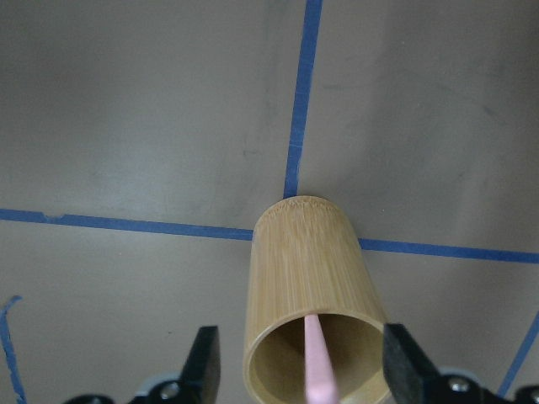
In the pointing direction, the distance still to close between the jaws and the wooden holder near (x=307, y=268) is 5.3 cm.
